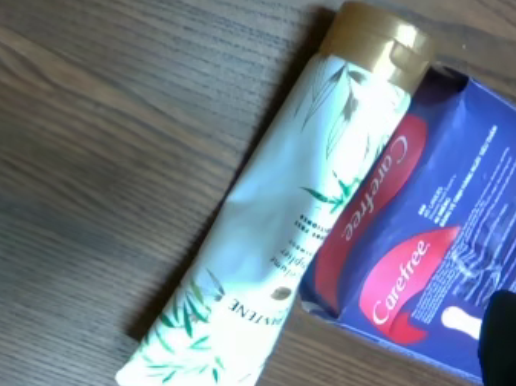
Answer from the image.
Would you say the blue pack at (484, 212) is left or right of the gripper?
right
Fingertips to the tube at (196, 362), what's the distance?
roughly 16.0cm
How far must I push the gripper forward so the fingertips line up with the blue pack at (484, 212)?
roughly 11.0cm
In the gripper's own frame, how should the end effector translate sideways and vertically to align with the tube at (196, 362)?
0.7cm to the left, 12.7cm down
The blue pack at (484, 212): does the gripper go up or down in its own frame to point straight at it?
down
